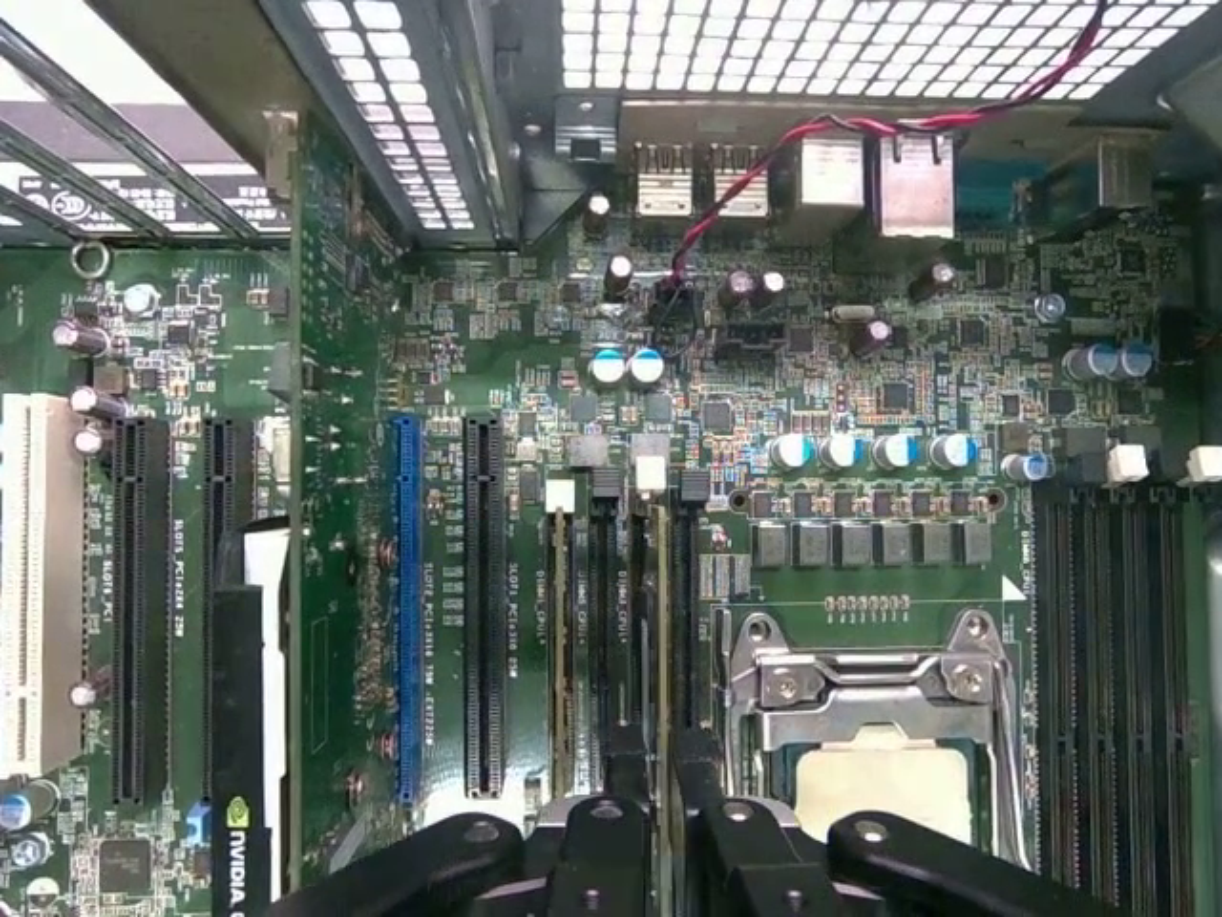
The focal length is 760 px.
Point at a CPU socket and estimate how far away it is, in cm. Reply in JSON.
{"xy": [884, 776], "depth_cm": 18.2}
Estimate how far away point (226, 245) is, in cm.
18.5
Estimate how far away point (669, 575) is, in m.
0.19
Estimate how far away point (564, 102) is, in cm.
15.5
